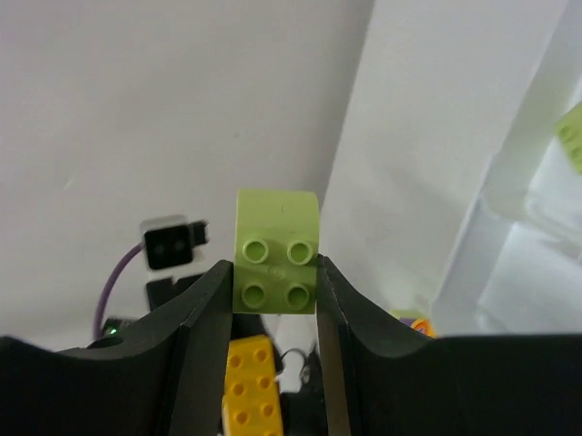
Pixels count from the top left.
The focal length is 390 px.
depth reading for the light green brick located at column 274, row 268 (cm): 14.2
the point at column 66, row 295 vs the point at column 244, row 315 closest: point at column 244, row 315
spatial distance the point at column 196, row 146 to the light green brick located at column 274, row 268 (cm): 57.3
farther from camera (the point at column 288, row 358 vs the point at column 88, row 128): point at column 288, row 358
